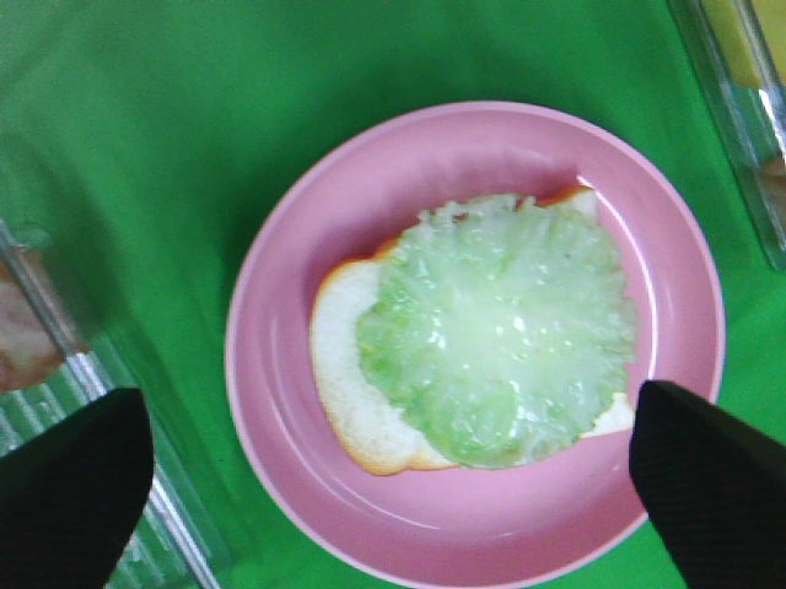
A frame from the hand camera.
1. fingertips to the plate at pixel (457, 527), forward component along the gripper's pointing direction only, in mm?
The plate at pixel (457, 527): 119 millimetres.
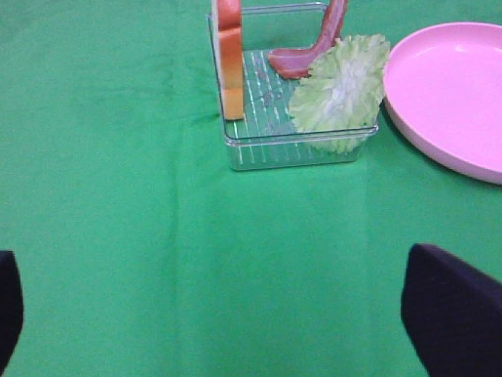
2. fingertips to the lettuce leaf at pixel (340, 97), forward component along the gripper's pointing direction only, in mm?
The lettuce leaf at pixel (340, 97): 349 millimetres.
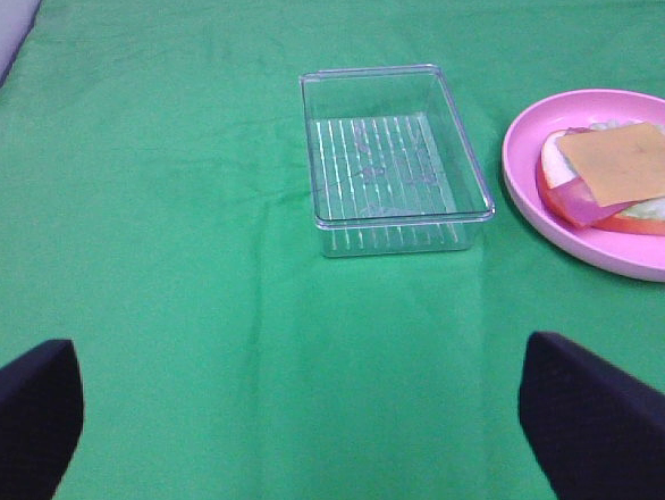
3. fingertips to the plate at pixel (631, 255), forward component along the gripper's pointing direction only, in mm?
The plate at pixel (631, 255): 297 millimetres.
